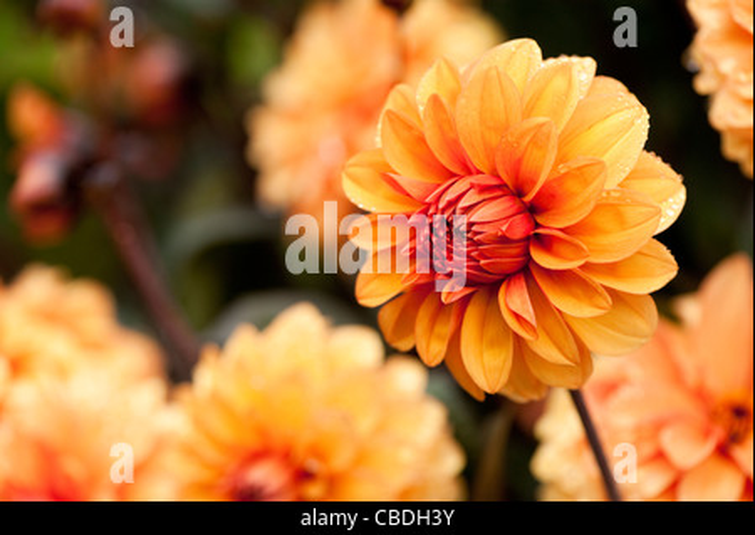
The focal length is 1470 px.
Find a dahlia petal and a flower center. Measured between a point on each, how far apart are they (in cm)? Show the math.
Dahlia petal: at (487, 114), depth ≈ 42.8 cm
Flower center: at (475, 232), depth ≈ 43.0 cm
Difference across the image ≈ 3.4 cm
Depth difference = 43.0 − 42.8 = 0.2 cm
Straight-line distance = √(difference across the image² + depth difference²) = √(3.4² + 0.2²) = 3.4 cm
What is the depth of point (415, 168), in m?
0.443
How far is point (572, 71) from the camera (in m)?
0.425
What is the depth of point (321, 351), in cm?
58.4
